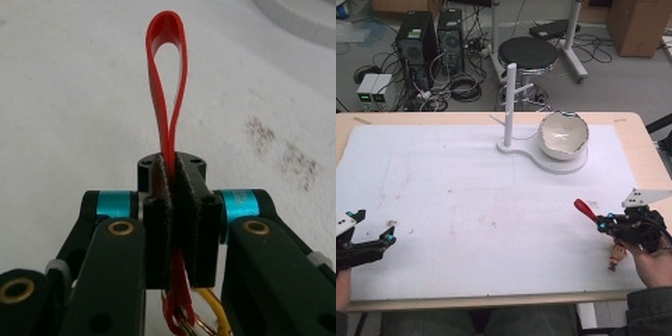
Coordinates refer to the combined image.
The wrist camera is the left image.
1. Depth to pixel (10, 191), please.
Roughly 16.9 centimeters.
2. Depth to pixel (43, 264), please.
Roughly 15.1 centimeters.
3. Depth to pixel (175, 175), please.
Roughly 10.9 centimeters.
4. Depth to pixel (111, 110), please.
Roughly 19.9 centimeters.
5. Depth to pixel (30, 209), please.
Roughly 16.4 centimeters.
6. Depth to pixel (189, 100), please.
Roughly 20.4 centimeters.
